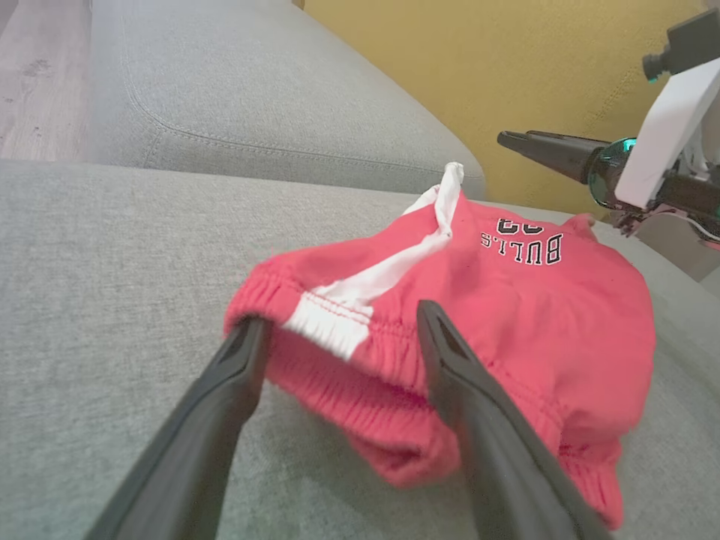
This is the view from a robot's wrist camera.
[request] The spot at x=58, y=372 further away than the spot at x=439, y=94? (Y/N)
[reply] N
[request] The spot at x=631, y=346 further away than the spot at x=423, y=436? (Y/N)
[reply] Y
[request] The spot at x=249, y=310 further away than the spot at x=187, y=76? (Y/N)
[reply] N
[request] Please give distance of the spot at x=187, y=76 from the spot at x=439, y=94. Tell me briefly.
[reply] approx 53.6cm
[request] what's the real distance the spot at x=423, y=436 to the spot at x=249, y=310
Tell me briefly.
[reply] Around 5.8cm, point to point.
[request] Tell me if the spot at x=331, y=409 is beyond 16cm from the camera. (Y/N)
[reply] N
